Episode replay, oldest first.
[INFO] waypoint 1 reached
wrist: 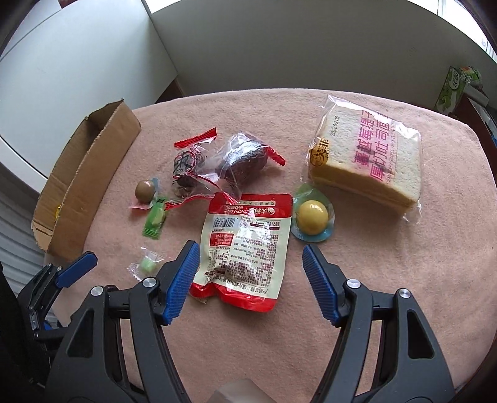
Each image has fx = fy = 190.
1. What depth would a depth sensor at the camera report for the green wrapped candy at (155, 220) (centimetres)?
17.8
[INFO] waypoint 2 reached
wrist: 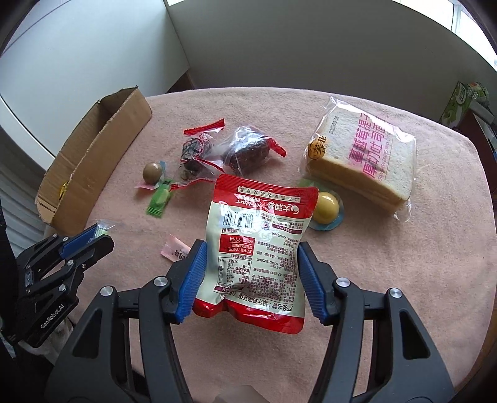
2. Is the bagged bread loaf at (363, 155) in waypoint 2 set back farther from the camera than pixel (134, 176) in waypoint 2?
No.
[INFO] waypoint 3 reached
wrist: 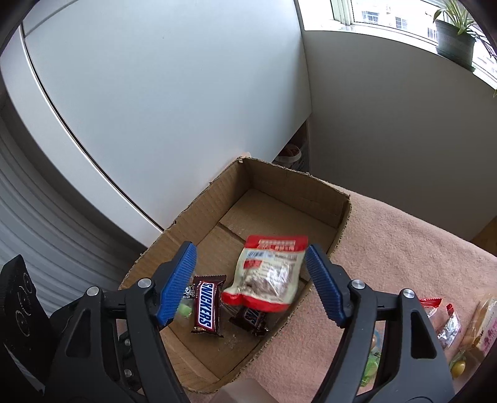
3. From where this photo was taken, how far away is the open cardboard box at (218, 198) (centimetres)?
25.7
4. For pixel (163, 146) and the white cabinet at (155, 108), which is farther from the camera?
pixel (163, 146)
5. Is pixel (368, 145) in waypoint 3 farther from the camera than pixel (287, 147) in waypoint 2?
Yes.
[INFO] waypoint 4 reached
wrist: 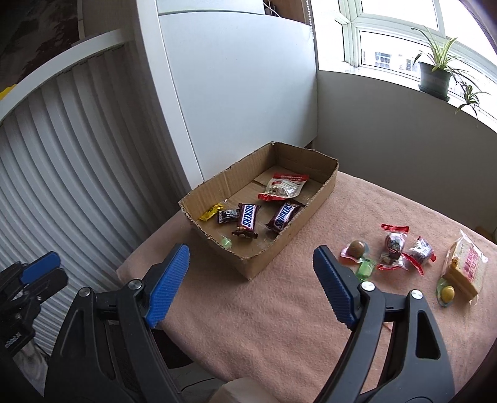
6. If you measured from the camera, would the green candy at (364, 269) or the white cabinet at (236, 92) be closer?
green candy
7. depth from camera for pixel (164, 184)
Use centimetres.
47.1
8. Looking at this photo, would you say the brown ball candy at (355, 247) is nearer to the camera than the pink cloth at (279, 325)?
No.
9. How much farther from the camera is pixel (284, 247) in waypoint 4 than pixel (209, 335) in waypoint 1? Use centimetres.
15.5
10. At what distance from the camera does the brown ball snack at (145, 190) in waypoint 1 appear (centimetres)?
18.7
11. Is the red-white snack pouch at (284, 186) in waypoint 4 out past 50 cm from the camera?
No.
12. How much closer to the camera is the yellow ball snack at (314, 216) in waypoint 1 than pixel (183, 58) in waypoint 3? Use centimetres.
7.7
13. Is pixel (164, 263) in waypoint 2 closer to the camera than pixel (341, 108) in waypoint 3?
Yes.
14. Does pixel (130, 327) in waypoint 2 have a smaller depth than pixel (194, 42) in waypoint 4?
Yes.
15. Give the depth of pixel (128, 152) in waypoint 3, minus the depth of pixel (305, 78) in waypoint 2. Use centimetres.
-36.8
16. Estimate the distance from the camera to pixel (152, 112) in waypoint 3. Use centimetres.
21.6
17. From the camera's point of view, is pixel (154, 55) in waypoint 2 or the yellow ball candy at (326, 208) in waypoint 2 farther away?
pixel (154, 55) in waypoint 2
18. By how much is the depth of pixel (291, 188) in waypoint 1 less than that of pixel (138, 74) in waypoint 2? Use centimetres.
25.7
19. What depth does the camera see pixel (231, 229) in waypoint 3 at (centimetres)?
25.7
